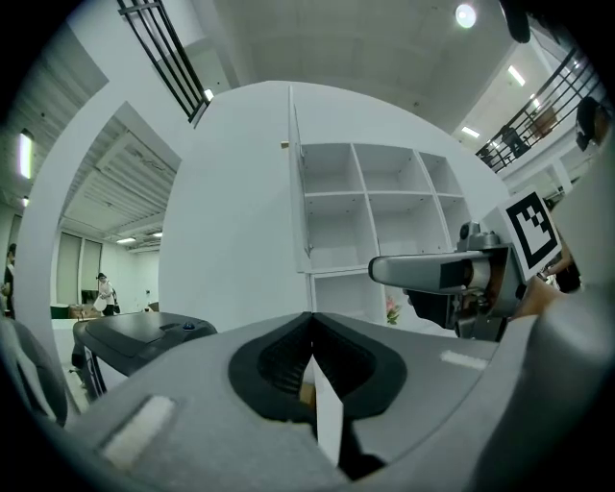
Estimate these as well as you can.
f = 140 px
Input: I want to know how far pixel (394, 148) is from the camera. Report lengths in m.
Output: I'd say 0.67 metres.
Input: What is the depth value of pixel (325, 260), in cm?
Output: Pixel (325, 260) sits about 76 centimetres away.
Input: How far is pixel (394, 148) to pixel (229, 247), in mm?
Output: The distance is about 1133 millimetres.
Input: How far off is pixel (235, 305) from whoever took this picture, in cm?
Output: It's roughly 74 centimetres from the lens.
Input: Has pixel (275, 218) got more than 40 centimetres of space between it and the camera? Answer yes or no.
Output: yes
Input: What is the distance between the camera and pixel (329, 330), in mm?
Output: The camera is 84 millimetres from pixel (329, 330).
